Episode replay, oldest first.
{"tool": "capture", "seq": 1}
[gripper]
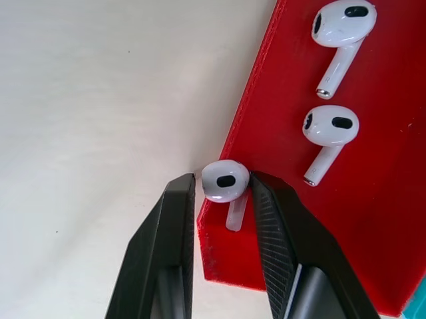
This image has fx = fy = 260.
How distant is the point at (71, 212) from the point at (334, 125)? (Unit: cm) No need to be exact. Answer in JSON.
{"answer_cm": 11}
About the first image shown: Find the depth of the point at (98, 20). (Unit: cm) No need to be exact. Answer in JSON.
{"answer_cm": 9}
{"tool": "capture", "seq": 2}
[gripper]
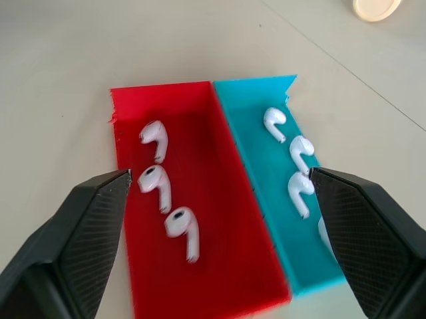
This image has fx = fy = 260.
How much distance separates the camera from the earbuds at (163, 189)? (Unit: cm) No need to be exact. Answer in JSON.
{"answer_cm": 18}
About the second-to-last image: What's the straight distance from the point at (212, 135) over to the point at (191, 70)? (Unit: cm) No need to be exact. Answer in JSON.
{"answer_cm": 3}
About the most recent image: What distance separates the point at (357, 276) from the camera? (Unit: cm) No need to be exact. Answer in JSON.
{"answer_cm": 7}
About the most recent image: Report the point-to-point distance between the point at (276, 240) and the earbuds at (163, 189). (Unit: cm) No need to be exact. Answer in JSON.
{"answer_cm": 8}
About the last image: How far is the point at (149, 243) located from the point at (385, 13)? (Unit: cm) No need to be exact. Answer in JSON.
{"answer_cm": 43}
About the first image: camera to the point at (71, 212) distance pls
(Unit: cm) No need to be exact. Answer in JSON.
{"answer_cm": 11}
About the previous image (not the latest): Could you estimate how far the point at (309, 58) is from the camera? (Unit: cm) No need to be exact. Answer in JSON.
{"answer_cm": 10}
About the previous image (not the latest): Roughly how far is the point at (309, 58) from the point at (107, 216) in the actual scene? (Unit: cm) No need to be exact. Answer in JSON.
{"answer_cm": 10}
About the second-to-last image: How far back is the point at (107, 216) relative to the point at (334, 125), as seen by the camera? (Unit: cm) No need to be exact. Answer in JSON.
{"answer_cm": 2}
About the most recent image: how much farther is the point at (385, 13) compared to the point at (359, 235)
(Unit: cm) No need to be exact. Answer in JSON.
{"answer_cm": 29}
